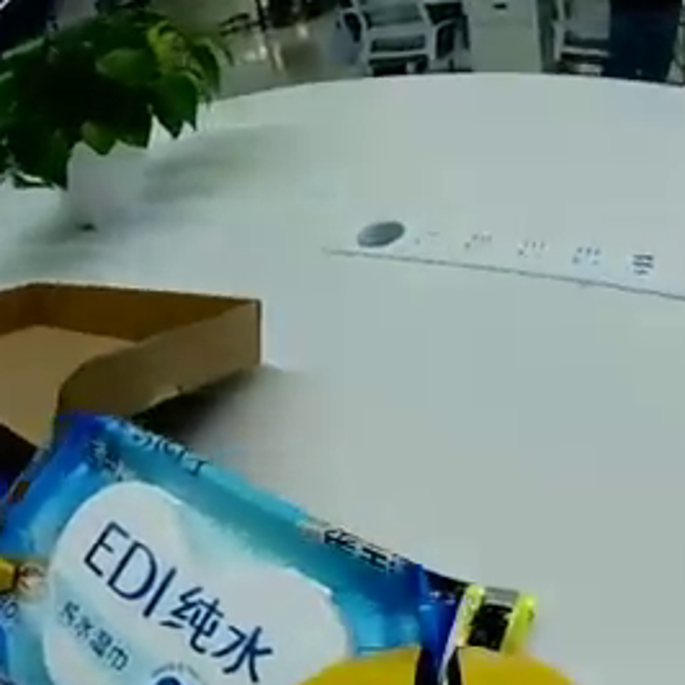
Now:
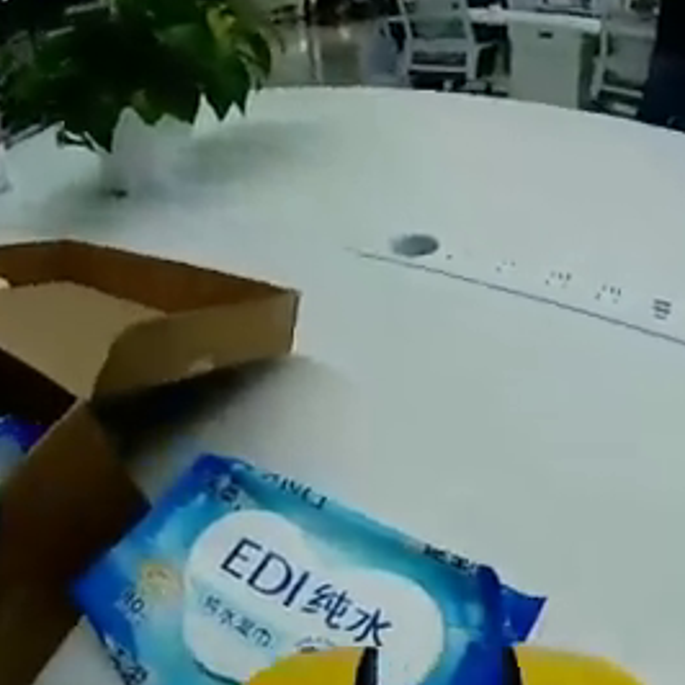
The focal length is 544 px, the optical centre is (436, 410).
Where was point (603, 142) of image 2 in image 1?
[569, 104]
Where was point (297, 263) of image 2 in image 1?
[260, 271]
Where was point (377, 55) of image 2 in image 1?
[336, 49]
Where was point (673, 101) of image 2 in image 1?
[638, 56]
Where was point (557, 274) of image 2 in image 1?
[530, 243]
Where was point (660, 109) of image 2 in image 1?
[626, 64]
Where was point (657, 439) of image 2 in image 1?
[652, 404]
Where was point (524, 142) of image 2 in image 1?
[485, 114]
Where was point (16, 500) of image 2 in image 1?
out of view
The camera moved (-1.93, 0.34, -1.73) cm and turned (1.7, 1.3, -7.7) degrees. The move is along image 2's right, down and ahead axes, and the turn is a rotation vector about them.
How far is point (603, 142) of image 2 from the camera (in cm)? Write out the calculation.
Same point in image 1: (569, 104)
Lens distortion: too large to triangulate
Depth ≈ 67.9 cm
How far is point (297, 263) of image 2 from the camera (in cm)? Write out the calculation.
Same point in image 1: (260, 271)
Lens distortion: too large to triangulate
Depth ≈ 44.3 cm
